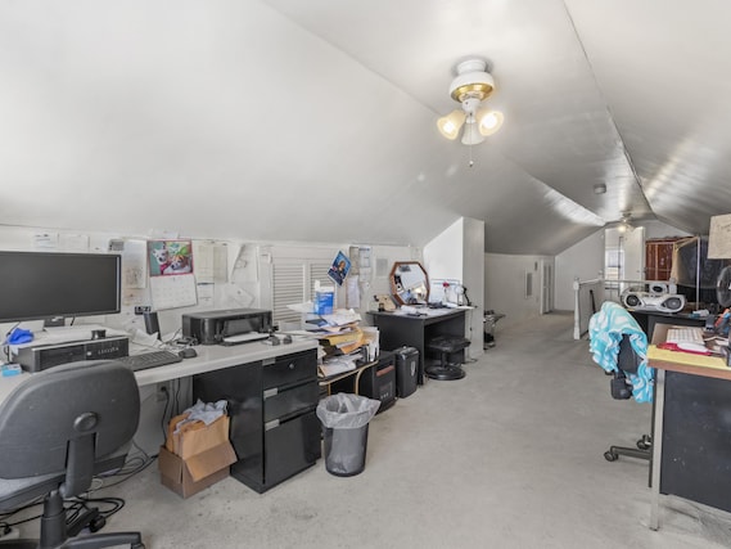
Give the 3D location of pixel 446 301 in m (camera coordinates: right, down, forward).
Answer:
(1.07, 0.36, 5.00)

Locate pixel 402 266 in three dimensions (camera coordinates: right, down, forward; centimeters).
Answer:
(48, -10, 482)

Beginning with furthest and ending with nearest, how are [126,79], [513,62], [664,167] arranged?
[664,167]
[513,62]
[126,79]

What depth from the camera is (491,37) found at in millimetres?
1844

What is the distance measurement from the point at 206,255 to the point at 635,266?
979 centimetres

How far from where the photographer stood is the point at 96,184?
211 cm

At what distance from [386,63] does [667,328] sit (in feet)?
9.98

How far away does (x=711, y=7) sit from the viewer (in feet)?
3.76

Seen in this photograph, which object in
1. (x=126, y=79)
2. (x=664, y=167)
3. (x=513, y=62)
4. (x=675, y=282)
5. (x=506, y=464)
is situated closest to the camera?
(x=126, y=79)

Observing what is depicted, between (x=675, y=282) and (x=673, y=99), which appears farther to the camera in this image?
(x=675, y=282)

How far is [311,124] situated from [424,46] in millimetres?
849

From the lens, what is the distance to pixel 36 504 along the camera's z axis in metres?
2.09

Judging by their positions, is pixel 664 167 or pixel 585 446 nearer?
pixel 585 446

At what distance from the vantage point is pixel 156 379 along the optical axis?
5.66 ft

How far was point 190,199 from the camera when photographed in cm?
251

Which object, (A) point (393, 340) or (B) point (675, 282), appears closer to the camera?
(A) point (393, 340)

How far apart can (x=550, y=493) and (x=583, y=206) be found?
6.24 m

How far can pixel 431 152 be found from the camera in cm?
338

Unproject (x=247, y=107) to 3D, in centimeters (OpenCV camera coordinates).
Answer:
(-67, -94, 214)

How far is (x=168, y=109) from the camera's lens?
6.38ft

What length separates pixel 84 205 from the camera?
7.17ft

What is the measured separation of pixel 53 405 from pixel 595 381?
4796 millimetres

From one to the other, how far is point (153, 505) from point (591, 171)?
5.28 m
